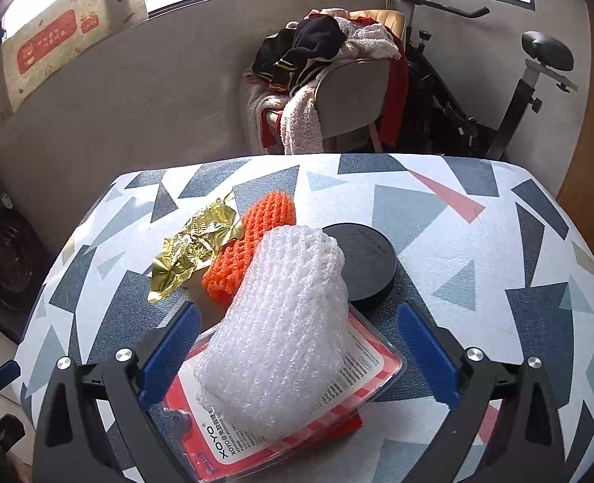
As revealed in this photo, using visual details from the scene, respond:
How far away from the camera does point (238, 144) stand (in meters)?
1.12

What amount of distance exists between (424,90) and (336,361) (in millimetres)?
1065

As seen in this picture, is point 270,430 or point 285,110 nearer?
point 270,430

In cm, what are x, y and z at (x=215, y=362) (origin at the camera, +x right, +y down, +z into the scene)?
(-4.2, 6.2, 11.0)

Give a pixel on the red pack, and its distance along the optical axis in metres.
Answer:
(300, 415), 0.098 metres

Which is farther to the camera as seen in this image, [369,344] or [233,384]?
[369,344]

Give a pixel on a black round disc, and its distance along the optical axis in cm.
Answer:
[364,259], 21.4 cm

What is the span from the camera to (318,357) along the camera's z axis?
0.358 feet

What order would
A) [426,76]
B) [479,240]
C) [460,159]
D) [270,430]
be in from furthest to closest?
[426,76] → [460,159] → [479,240] → [270,430]

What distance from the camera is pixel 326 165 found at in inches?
14.61

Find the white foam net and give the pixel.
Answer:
[280,331]

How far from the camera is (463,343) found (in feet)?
0.52

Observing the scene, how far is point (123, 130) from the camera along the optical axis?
81.2cm

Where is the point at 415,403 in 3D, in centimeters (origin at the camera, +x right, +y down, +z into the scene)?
(8.7, 12.1, 13.8)

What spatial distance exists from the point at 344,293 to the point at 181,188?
36.9 centimetres

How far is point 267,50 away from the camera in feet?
2.34

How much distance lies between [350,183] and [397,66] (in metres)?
0.60

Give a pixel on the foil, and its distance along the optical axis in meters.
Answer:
(196,247), 0.213 meters

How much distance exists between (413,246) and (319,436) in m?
0.20

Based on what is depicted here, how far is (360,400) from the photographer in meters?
0.12

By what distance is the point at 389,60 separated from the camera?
57.6 cm
